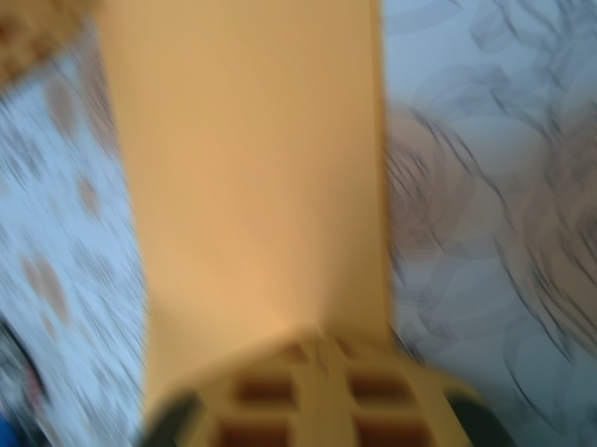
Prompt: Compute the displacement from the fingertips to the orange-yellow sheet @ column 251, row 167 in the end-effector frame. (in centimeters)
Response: left by 1.7 cm; up by 4.0 cm; forward by 1.7 cm

